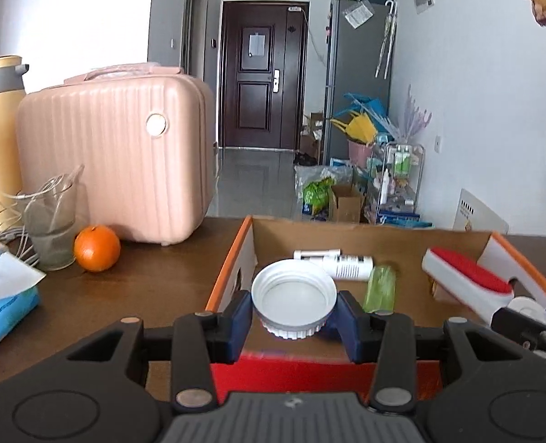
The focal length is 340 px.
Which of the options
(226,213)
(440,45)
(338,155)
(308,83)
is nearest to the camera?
(440,45)

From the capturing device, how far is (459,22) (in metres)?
1.315

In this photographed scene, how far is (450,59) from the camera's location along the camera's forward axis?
1.490m

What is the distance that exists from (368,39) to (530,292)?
2.859 m

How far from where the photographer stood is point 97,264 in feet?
1.276

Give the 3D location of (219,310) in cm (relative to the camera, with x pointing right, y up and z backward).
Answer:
(-4.1, -6.8, -25.4)

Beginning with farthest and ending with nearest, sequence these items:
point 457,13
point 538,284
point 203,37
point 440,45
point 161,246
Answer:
1. point 203,37
2. point 440,45
3. point 457,13
4. point 161,246
5. point 538,284

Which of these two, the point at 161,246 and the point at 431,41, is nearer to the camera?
the point at 161,246

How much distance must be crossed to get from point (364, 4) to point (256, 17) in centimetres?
208.9

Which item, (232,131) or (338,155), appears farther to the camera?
(232,131)

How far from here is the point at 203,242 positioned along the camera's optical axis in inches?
19.58

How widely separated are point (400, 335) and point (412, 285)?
349mm

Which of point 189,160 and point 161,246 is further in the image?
point 161,246

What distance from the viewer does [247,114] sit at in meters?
4.579

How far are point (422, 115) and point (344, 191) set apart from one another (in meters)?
0.798

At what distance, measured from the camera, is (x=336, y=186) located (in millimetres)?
2456

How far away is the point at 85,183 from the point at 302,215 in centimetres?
228.7

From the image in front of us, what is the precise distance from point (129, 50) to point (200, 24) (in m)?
1.586

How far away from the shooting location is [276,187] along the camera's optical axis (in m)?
3.320

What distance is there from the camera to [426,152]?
186.2cm

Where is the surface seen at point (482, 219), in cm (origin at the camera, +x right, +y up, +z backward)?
(83.7, 0.3, -118.6)

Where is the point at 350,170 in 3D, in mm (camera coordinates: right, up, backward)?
(622, 411, -2664)

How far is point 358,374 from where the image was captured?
202 mm
